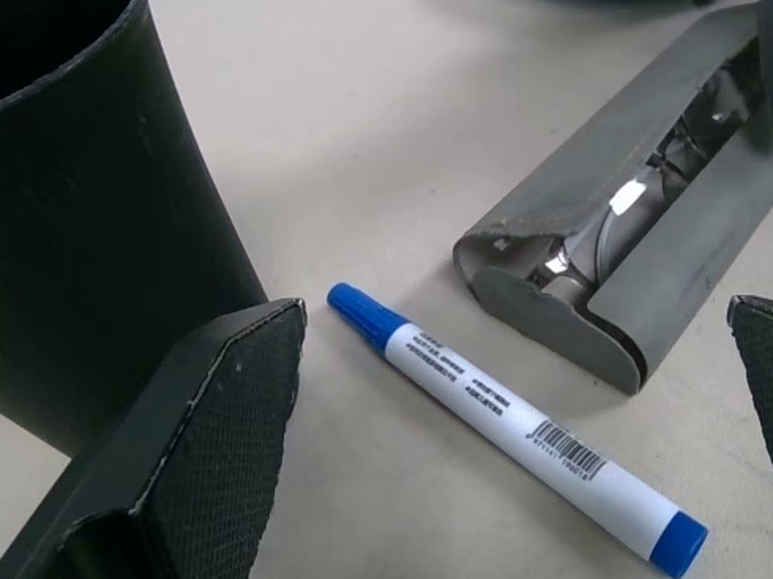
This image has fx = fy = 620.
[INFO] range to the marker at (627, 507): 14 centimeters
